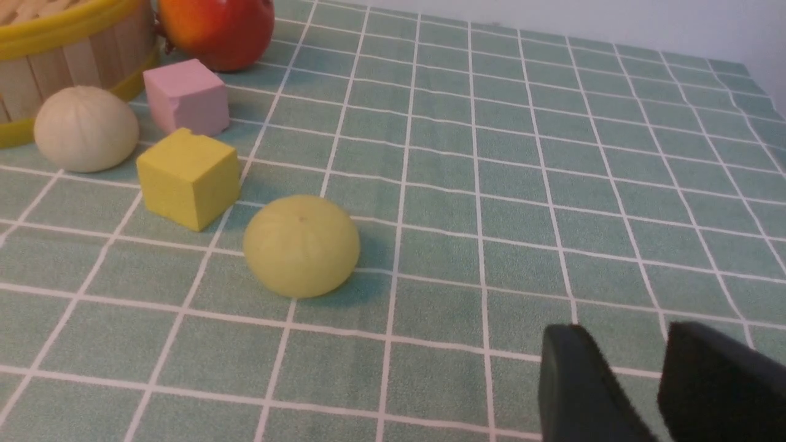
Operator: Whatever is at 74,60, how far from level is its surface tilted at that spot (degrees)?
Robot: 87°
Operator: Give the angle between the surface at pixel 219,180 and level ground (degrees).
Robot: 90°
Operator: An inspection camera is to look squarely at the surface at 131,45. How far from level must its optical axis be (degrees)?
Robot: 2°
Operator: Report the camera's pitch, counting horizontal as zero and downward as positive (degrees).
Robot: 42°
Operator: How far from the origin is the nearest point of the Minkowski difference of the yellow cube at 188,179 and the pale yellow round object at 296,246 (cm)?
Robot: 4 centimeters
